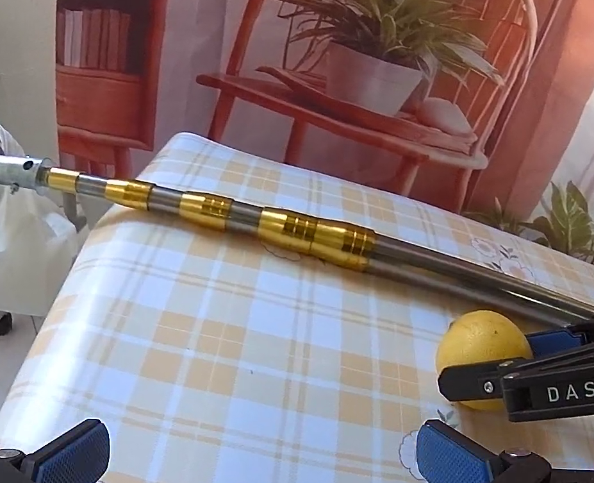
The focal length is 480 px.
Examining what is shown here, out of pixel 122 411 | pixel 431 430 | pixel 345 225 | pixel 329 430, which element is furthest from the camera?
pixel 345 225

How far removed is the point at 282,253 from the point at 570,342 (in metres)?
0.202

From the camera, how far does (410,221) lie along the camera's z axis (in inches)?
16.80

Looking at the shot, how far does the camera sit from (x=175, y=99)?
74.0 centimetres

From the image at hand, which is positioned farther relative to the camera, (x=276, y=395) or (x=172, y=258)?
(x=172, y=258)

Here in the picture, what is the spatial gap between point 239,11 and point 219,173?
0.370 metres

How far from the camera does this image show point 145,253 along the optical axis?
309mm

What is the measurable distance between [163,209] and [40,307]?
212mm

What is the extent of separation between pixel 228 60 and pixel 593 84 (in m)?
0.561

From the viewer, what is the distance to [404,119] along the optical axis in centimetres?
71.0

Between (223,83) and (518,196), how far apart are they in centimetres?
51.1

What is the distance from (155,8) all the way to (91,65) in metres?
0.153

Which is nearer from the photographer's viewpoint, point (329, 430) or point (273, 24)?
point (329, 430)

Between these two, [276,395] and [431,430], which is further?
[276,395]

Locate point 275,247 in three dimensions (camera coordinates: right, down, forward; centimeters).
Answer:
(-1.5, 0.5, 34.4)

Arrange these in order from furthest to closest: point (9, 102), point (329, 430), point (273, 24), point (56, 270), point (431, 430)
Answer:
point (9, 102) → point (273, 24) → point (56, 270) → point (329, 430) → point (431, 430)

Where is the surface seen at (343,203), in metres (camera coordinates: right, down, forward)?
(0.040, -0.033, 0.421)

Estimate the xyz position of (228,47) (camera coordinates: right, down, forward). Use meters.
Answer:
(-0.099, -0.298, 0.688)

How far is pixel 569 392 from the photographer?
0.515 ft

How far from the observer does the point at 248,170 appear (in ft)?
1.420

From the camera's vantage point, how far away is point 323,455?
0.725ft

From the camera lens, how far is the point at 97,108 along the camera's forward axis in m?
0.761

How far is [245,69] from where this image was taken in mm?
707
